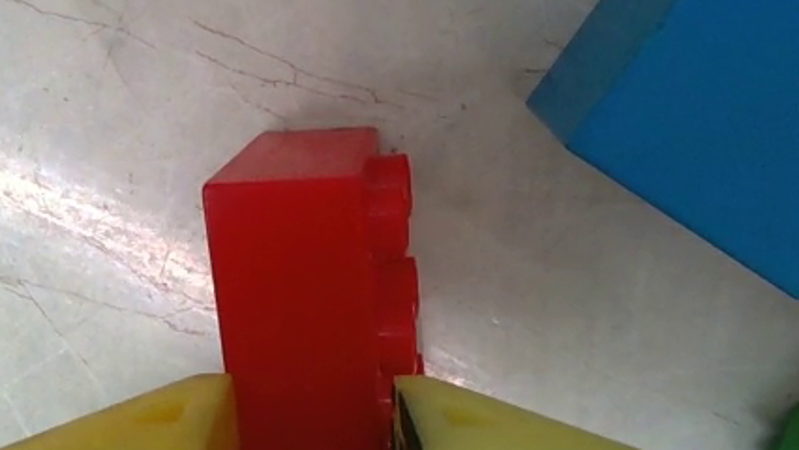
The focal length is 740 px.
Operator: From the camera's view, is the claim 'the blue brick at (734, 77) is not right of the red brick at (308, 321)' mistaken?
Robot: yes
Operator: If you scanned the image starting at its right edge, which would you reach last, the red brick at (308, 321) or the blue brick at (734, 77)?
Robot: the red brick
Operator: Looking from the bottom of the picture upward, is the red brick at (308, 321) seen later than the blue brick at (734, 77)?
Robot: no
